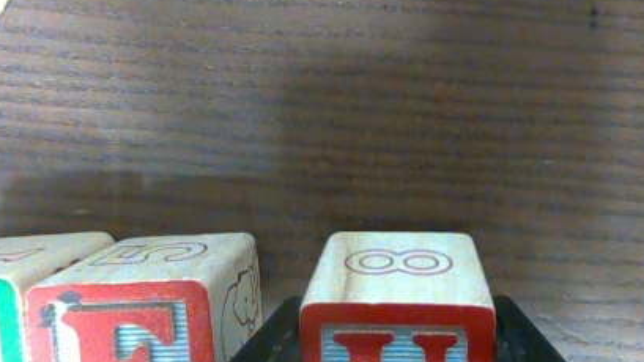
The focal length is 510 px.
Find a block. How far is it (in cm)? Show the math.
Location: (396, 306)
Edge pixels: (301, 331), (493, 331)
Apparent size = 493 - 301 = 192 px
True size ~ 2.8 cm
Distance from the camera = focal length * true size / apparent size = 510 * 2.8 / 192 = 7.4 cm
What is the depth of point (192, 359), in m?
0.08
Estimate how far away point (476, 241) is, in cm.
11.0
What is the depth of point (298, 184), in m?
0.11
